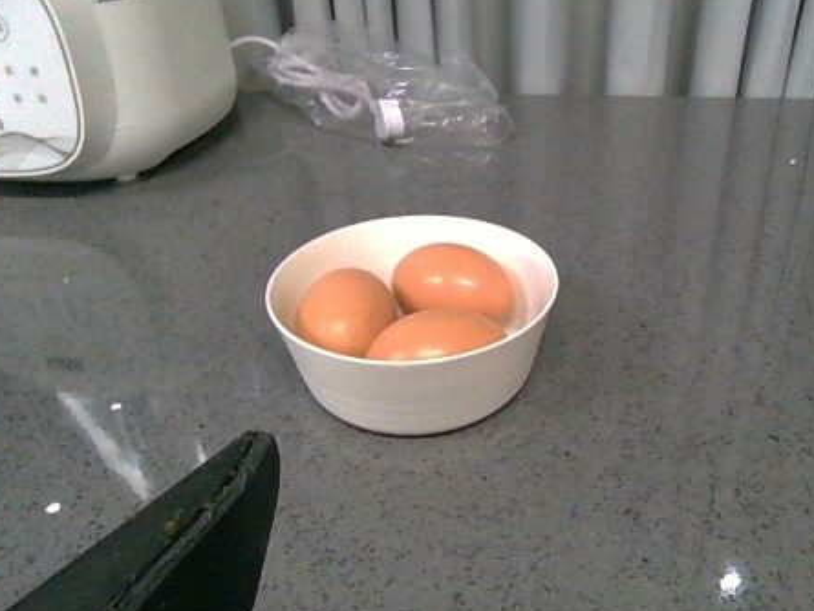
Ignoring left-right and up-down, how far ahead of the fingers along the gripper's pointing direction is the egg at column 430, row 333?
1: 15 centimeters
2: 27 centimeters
1: 15 centimeters
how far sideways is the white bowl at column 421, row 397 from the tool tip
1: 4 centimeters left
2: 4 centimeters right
1: 4 centimeters left
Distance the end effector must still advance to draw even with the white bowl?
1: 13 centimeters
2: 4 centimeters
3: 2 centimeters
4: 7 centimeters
1: 13 centimeters
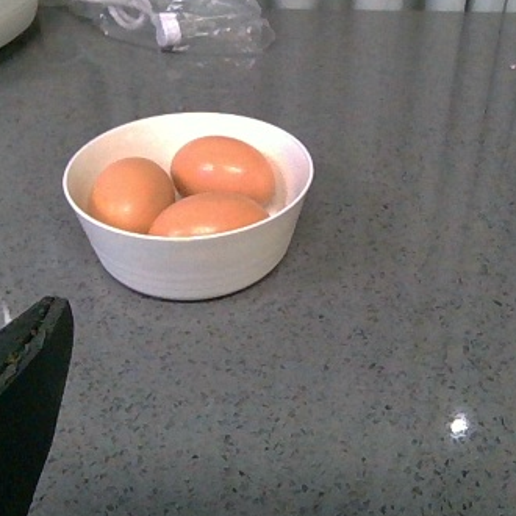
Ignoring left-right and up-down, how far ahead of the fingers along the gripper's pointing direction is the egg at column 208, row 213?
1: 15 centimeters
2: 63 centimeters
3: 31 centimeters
1: 15 centimeters
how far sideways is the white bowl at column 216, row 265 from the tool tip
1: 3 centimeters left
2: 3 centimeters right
1: 3 centimeters left
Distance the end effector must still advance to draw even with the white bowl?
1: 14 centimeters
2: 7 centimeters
1: 14 centimeters
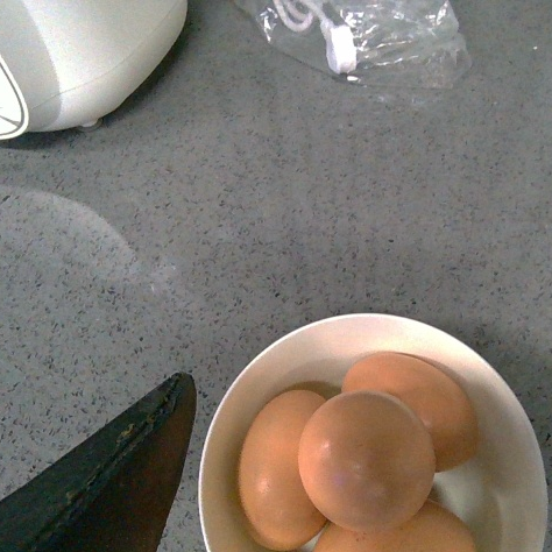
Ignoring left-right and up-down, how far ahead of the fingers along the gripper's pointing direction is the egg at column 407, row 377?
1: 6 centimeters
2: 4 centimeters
1: 6 centimeters
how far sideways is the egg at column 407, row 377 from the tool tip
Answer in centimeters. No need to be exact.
2 centimeters right
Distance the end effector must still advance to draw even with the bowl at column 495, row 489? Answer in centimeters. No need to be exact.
4 centimeters
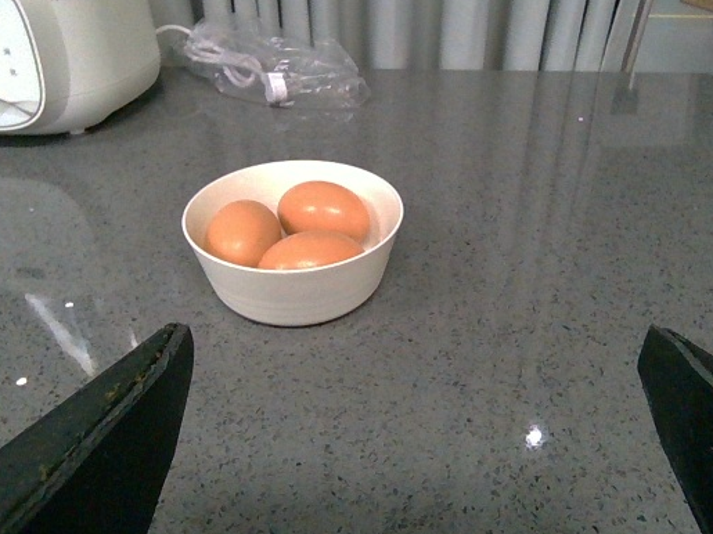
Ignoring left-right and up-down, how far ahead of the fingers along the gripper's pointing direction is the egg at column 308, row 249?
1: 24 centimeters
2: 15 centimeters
2: 15 centimeters
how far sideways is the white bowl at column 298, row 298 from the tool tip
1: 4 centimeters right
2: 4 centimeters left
2: 4 centimeters left
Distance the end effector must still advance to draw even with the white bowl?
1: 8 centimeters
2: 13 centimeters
2: 13 centimeters
